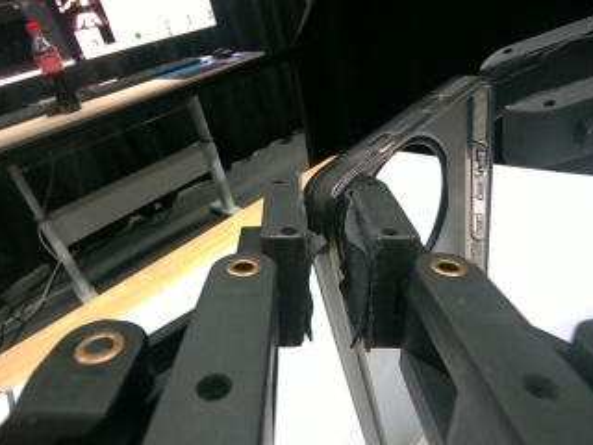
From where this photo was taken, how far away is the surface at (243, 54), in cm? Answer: 145.6 cm.
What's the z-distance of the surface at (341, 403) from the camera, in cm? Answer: 27.7 cm.
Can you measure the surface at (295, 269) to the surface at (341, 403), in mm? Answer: 226 mm.
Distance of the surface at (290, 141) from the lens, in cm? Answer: 270.8 cm.
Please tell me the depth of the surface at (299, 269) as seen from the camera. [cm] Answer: 8.5 cm.
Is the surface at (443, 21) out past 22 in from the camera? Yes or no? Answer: Yes.
